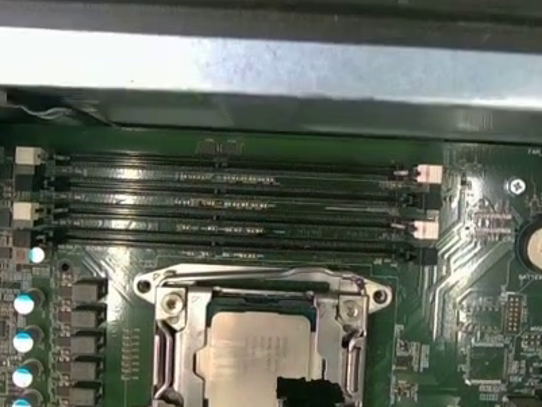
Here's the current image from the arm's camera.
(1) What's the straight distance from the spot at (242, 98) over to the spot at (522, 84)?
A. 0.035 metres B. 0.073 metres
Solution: A
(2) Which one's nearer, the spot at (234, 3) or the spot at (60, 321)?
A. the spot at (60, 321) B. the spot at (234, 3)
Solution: B
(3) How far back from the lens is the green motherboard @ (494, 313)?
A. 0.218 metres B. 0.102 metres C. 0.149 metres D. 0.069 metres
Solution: A
